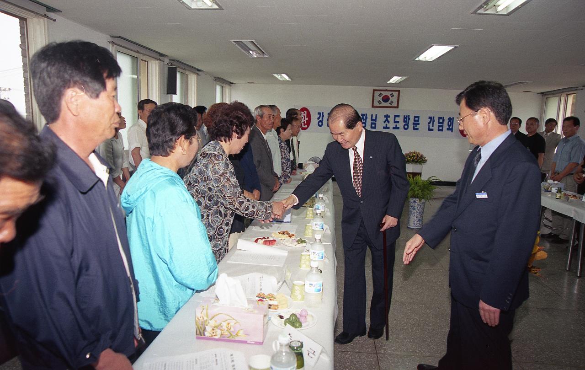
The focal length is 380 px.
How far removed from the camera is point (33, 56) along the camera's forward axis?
1.01 m

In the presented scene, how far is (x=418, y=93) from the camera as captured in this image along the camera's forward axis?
11.6 m

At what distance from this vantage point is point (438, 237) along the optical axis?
6.63ft

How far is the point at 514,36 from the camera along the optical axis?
4855 mm

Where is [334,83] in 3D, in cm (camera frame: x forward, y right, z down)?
(1086, 120, -292)

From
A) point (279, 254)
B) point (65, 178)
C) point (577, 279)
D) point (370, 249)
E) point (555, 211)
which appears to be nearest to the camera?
point (65, 178)

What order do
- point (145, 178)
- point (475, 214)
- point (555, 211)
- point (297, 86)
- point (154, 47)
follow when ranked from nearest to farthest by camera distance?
point (145, 178) < point (475, 214) < point (555, 211) < point (154, 47) < point (297, 86)

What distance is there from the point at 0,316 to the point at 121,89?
5893mm

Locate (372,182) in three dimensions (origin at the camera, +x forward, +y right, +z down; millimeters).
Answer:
(2580, 546, -16)

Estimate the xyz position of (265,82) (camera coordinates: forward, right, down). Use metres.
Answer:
(11.33, -0.80, -3.08)

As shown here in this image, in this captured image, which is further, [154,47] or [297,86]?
[297,86]

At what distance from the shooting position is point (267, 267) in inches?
76.5

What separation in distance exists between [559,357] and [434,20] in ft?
11.6

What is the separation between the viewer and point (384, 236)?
262 cm

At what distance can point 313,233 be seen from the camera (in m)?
2.55

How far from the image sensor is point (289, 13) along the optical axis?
170 inches

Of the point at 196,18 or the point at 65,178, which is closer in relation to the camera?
the point at 65,178

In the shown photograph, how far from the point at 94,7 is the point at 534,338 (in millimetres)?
5368

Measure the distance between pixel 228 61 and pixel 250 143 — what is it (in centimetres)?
461

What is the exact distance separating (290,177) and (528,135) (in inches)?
184

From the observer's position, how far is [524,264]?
1.56 metres

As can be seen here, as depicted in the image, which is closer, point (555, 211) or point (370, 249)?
point (370, 249)

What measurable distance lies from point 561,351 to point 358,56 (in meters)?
5.34
